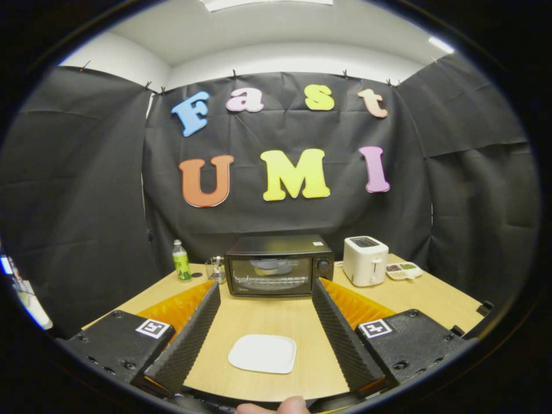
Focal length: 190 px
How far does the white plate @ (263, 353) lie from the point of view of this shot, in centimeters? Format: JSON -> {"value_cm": 28.9}
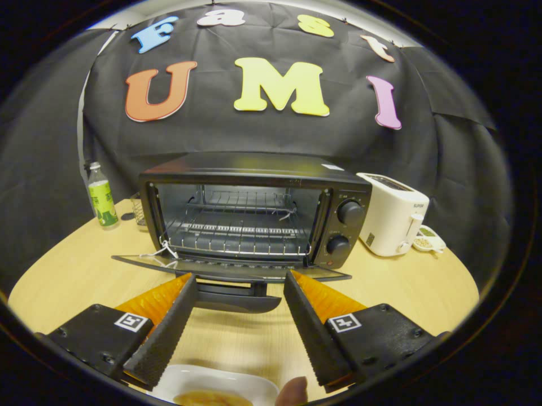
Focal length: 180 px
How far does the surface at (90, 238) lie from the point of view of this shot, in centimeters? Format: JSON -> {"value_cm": 30.4}
